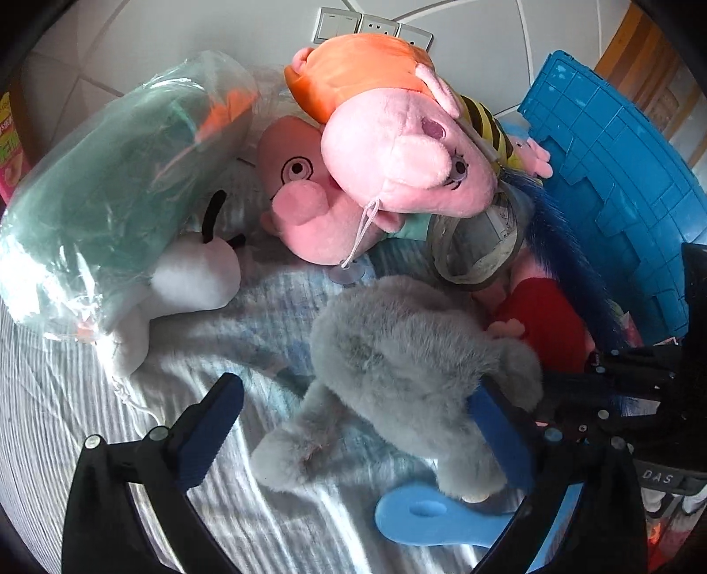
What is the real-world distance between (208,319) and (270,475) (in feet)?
0.381

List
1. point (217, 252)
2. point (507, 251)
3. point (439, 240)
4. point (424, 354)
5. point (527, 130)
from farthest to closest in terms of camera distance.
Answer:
point (527, 130) → point (439, 240) → point (507, 251) → point (217, 252) → point (424, 354)

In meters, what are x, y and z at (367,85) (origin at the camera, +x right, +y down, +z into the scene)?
(0.010, -0.138, 0.136)

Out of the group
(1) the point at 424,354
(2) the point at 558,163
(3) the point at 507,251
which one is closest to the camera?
(1) the point at 424,354

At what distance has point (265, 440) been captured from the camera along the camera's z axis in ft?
0.492

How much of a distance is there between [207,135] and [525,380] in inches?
8.53

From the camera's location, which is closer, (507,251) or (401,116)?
(401,116)

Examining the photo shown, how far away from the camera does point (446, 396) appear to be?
116mm

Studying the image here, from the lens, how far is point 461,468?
0.109 meters

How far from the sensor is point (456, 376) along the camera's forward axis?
118mm

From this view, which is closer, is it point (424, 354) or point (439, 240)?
point (424, 354)

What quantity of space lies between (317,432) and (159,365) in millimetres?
121

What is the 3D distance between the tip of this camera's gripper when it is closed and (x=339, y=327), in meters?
0.023

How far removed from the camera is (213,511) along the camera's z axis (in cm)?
12.1

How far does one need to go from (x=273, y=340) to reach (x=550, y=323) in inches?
8.08

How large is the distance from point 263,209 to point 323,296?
0.347 ft

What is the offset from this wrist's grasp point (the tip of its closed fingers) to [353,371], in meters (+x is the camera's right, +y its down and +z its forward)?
(0.001, 0.002, 0.003)

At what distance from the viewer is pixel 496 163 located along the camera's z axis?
8.21 inches

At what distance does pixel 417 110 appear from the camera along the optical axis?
5.07 inches

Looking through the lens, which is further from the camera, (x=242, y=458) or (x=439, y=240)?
(x=439, y=240)

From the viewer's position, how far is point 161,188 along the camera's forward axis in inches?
3.87

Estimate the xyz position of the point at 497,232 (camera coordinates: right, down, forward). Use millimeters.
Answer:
(186, -86, 307)

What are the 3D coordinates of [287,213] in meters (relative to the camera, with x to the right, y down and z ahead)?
(-0.041, -0.054, 0.161)

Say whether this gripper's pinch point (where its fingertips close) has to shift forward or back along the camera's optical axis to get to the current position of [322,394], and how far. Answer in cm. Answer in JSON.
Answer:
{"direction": "forward", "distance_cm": 3.3}

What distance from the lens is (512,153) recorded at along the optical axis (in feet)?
0.945

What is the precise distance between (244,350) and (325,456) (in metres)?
0.092

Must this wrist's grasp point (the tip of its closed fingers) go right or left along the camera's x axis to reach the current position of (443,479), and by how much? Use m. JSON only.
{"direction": "right", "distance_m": 0.048}
